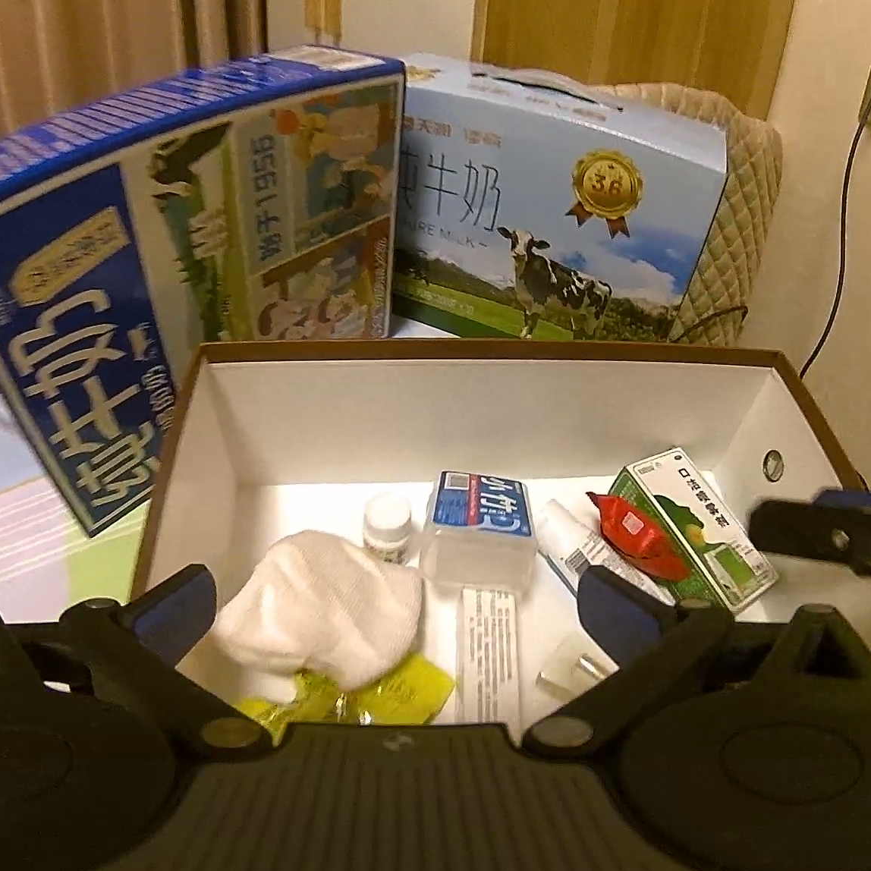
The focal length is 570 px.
If I'm looking into the lens and want the blue-and-white pack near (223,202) moved next to the small white bottle near (388,514), do I move it to my right or left?
left
Sweeping across the picture rightward, which of the blue-and-white pack or the small white bottle near (388,514) gets touched first?
the blue-and-white pack
Scanning the photo from top to bottom, which of the small white bottle near (388,514) or the blue-and-white pack would you reach first?
the blue-and-white pack
Suppose the image is a map with north at the top. Is the small white bottle near (388,514) north of the blue-and-white pack?
no
